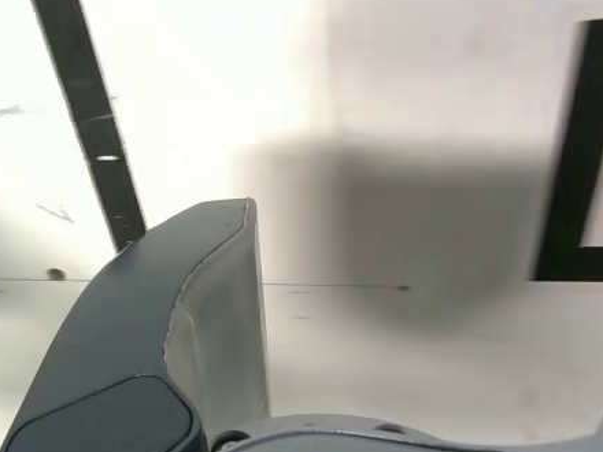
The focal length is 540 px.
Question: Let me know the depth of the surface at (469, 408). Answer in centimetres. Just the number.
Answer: 28.6

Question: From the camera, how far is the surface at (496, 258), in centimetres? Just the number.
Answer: 23.5

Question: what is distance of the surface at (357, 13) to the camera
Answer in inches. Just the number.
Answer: 7.4

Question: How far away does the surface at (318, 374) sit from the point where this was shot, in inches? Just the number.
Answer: 11.2

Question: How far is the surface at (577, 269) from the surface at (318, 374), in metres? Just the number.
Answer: 0.133

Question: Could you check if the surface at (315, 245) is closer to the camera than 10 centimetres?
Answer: No.

